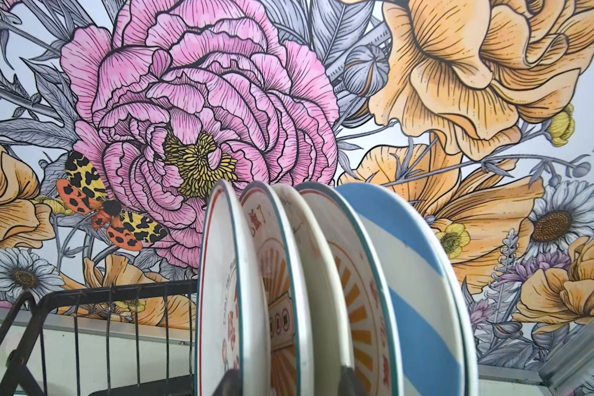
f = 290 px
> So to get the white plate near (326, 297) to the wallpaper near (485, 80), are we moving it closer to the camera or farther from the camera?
Farther.
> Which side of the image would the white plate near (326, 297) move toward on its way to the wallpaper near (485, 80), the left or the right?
Right.
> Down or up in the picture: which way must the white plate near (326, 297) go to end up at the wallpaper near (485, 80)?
Up.
